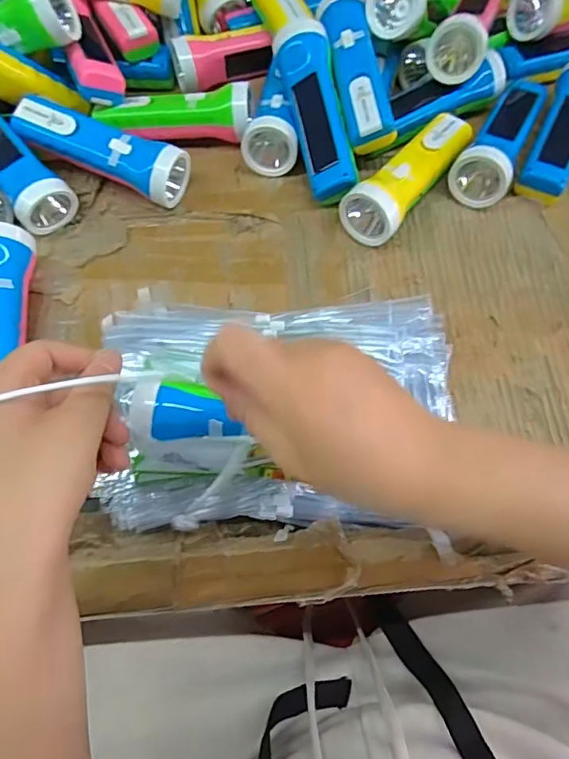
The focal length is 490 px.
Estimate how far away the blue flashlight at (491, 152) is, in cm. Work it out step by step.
Opposite edges: (537, 83), (464, 206)
True size ≈ 13.9 cm
Size in pixels = √((537 - 464)² + (206 - 83)²) = 143 px
Distance from the camera = focal length × true size / size in pixels = 490 × 13.9 / 143 = 47.6 cm
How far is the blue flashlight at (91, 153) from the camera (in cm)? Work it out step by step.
Opposite edges: (15, 107), (188, 186)
True size ≈ 18.1 cm
Size in pixels = √((188 - 15)² + (186 - 107)²) = 190 px
Distance from the camera = focal length × true size / size in pixels = 490 × 18.1 / 190 = 46.7 cm
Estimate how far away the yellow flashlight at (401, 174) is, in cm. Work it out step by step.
Opposite edges: (466, 121), (350, 237)
True size ≈ 15.2 cm
Size in pixels = √((466 - 350)² + (237 - 121)²) = 164 px
Distance from the camera = focal length × true size / size in pixels = 490 × 15.2 / 164 = 45.4 cm
